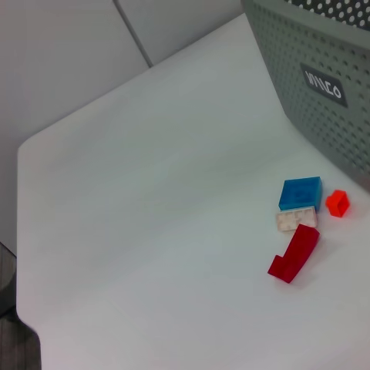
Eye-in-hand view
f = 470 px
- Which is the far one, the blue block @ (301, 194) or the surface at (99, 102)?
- The surface at (99, 102)
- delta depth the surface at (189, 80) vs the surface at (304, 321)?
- Approximately 13.2in
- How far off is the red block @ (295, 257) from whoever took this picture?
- Approximately 13.7in
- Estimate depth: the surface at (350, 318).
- Approximately 12.0in
